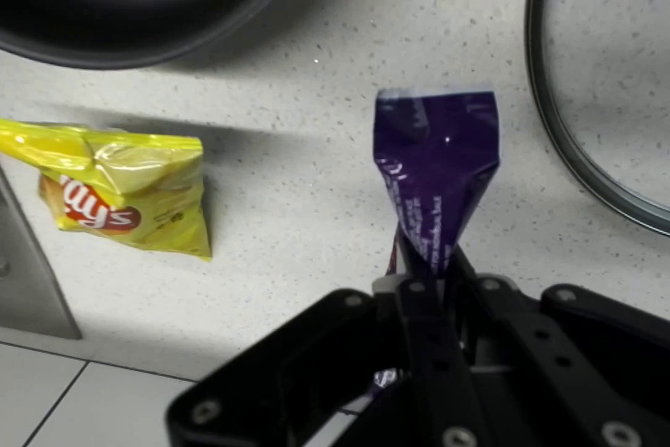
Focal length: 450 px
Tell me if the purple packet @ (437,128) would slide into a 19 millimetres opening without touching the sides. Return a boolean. false
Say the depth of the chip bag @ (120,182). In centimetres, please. 22.7
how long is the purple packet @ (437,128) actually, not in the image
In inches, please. 2.3
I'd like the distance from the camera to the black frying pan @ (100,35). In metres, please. 0.230
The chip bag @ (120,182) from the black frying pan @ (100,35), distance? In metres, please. 0.076
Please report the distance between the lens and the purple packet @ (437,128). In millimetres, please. 144
